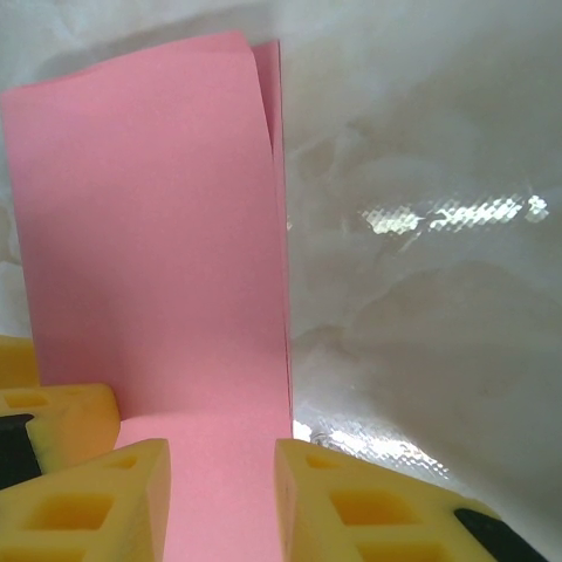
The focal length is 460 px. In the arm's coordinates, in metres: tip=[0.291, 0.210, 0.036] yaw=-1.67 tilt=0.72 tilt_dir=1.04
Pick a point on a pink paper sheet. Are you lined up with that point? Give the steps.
Pink paper sheet: at (148, 187)
Where the gripper would land if lowered vertically: (293, 411)
Error right in the picture ≈ -0.045 m
Error up in the picture ≈ 0.056 m
Picture right, in the arm's axes = (cos(yaw), sin(yaw)) = (cos(-1.67), sin(-1.67)) = (-0.099, -0.995)
Picture up, in the arm's axes = (-sin(yaw), cos(yaw)) = (0.995, -0.099)
Move = error right × picture right + error up × picture up = -0.045 × (-0.099, -0.995) + 0.056 × (0.995, -0.099) = (0.060, 0.039) m
New position = tip + move = (0.291, 0.210) + (0.060, 0.039) = (0.351, 0.249) m
Length of the move = √(0.060² + 0.039²) = 0.072 m
Lined up (within 0.02 m)? 0.072 ≥ 0.02, so no
